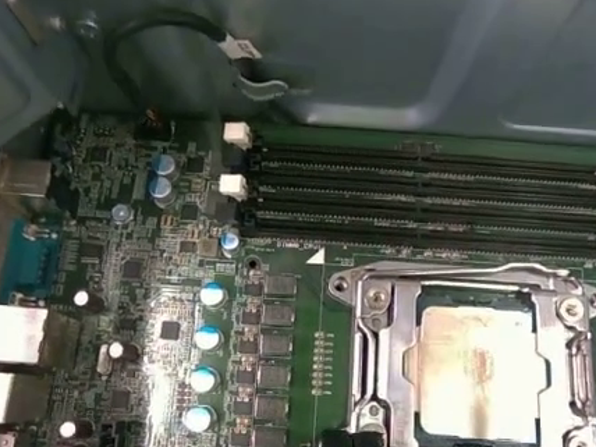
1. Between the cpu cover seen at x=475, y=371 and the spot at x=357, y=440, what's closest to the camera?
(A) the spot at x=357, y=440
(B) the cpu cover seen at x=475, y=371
A
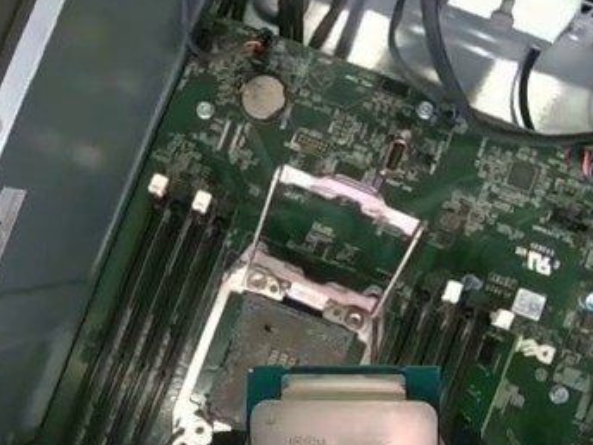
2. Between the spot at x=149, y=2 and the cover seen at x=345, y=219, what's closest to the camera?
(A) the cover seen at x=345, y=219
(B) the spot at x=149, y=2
B
